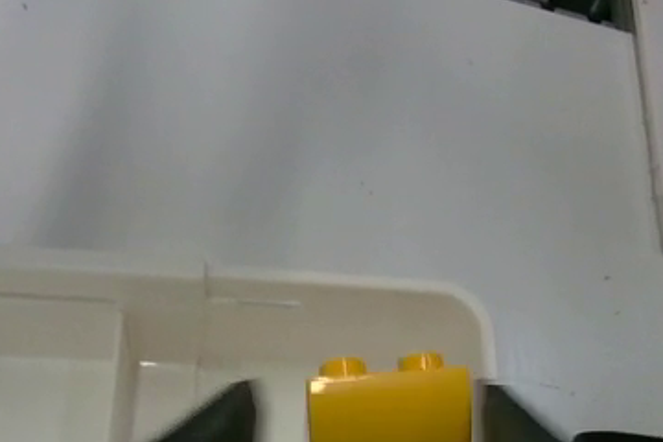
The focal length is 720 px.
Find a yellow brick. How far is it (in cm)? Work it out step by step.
Pixel: (393, 433)
Edges: (308, 435), (469, 422)
Span in the image = √((469 − 308)² + (435 − 422)²) = 162 px
True span ≈ 2.9 cm
Depth = focal length × true span / span in the image = 720 × 2.9 / 162 = 12.9 cm
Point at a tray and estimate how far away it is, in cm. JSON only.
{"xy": [24, 280], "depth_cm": 19.2}
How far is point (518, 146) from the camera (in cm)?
33.6
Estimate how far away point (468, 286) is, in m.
0.294
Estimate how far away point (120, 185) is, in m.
0.273
